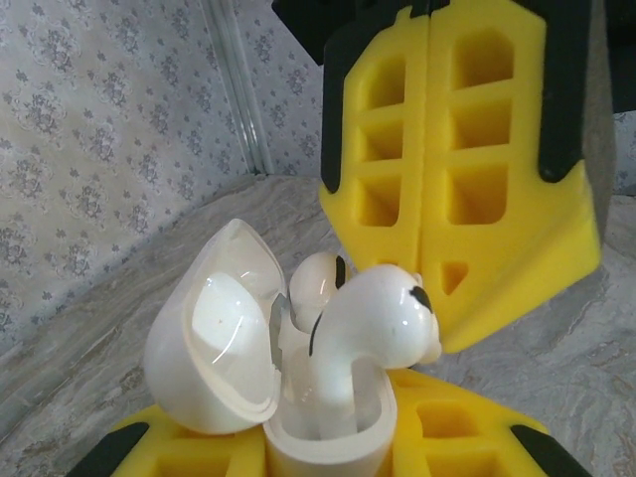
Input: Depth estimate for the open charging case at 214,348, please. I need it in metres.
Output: 0.061
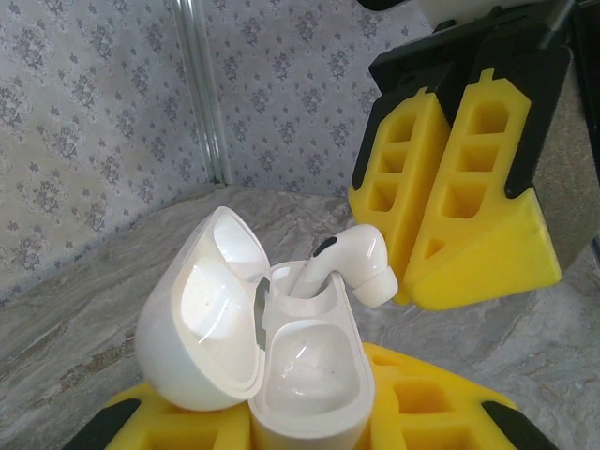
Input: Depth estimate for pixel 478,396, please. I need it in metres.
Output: 0.068
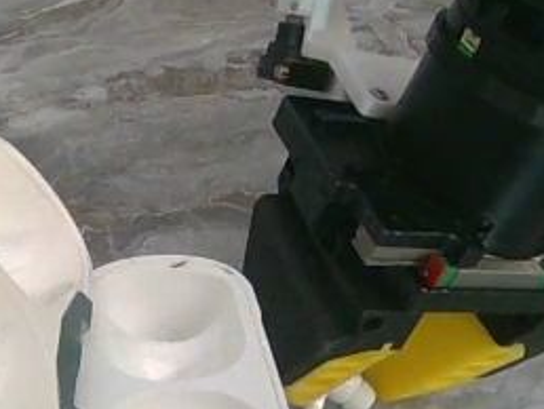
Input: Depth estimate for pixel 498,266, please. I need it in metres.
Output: 0.217
